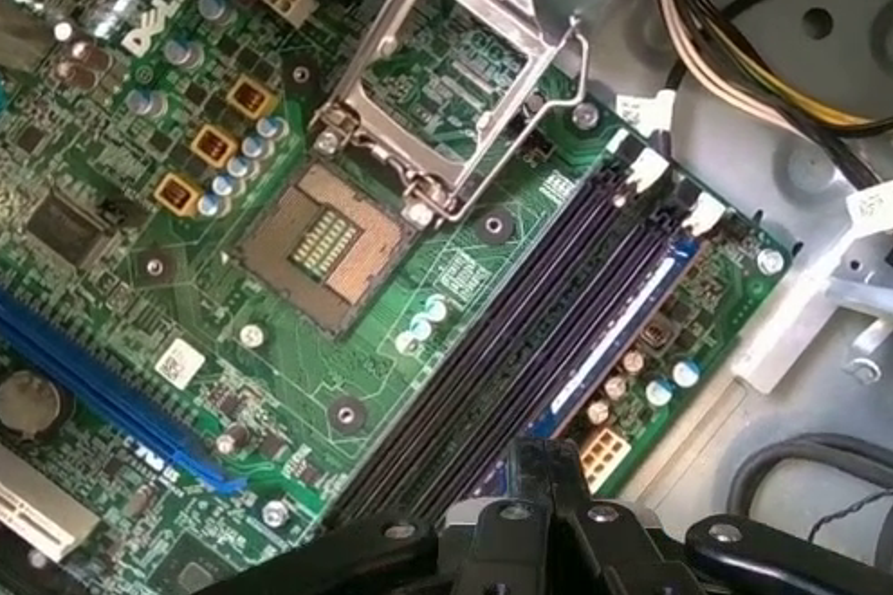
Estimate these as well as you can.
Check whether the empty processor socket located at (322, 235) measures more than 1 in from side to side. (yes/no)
yes
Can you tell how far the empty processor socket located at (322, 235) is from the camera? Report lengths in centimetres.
22.0
